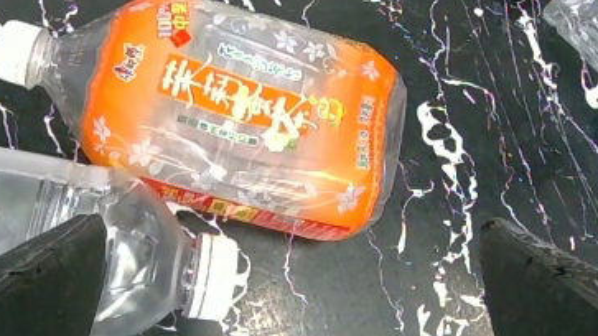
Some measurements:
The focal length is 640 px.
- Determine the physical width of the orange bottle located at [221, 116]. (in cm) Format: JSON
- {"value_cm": 9.9}
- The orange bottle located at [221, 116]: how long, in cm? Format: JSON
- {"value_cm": 20.2}
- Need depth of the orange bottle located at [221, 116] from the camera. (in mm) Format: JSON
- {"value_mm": 296}
